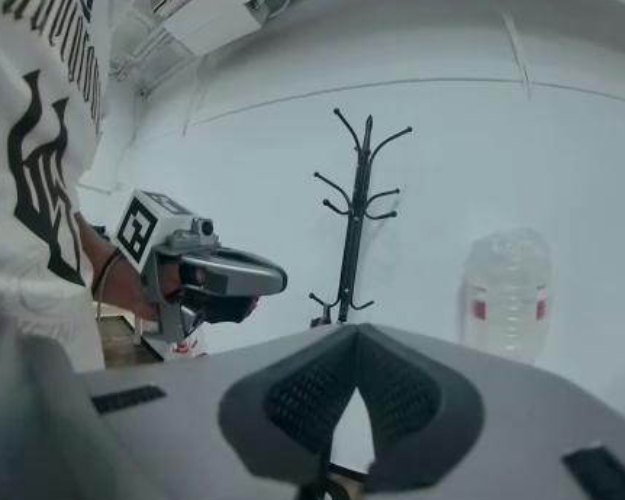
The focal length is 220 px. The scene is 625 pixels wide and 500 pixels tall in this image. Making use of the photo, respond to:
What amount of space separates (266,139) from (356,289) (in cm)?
106.6

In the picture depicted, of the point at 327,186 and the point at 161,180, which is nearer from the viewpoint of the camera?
the point at 327,186

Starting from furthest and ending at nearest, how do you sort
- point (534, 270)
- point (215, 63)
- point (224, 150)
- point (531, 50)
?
point (215, 63), point (224, 150), point (531, 50), point (534, 270)

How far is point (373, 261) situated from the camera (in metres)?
0.932

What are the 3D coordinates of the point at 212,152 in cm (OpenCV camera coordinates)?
(-80.9, -73.1, 158.6)

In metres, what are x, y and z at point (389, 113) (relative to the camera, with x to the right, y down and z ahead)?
(0.371, -0.684, 0.922)

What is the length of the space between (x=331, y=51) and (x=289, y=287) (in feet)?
5.058

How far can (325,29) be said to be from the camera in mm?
1178

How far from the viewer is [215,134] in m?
1.607

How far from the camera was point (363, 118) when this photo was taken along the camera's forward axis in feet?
3.248

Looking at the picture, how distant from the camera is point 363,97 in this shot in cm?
99.6

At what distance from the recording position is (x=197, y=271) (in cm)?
22.3

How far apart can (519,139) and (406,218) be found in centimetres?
64.3

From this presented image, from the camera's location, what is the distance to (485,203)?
70.4cm

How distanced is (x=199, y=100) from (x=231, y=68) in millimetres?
463

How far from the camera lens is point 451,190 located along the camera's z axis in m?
0.773

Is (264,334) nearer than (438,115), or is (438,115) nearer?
(438,115)

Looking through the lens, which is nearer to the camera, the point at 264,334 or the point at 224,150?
the point at 264,334

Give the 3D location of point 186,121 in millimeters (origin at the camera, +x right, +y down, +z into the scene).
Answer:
(-1323, -1231, 1886)

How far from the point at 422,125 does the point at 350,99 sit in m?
0.455

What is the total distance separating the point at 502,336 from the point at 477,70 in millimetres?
1236

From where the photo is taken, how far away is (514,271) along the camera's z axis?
465 mm

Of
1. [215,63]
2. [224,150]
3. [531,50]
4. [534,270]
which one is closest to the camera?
[534,270]
